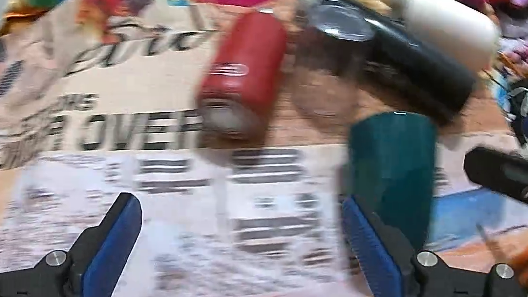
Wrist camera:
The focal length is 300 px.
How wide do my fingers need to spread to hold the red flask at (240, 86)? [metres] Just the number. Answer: 0.055
